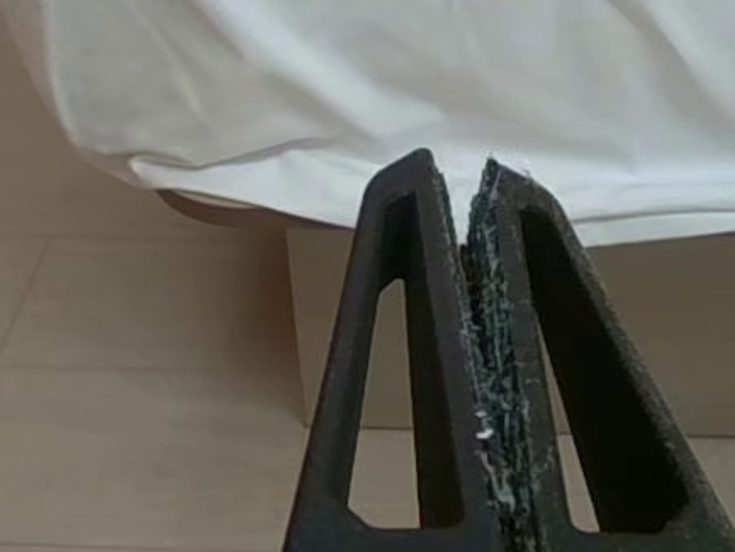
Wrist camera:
How far apart are the surface at (x=21, y=160) and the surface at (x=51, y=413) in real space, point to point? [millimeters] Just the number.
415
From the camera's point of view, which is nearer: the surface at (x=545, y=77) or the surface at (x=712, y=303)?
surface at (x=545, y=77)
What's the distance between the surface at (x=712, y=303) and the surface at (x=158, y=128)? [millimeters] Just the number.
434
Give me the depth of the surface at (x=51, y=413). [millimeters] Just the number.
996
Compute the depth of the surface at (x=21, y=160) in camera coordinates. [millimeters] Just the number.
1296
Camera distance of the surface at (x=36, y=362)? [millimeters] Just the number.
1045
Distance of the surface at (x=545, y=77) relative to the surface at (x=36, y=362)? [millimeters] Just the number.
599
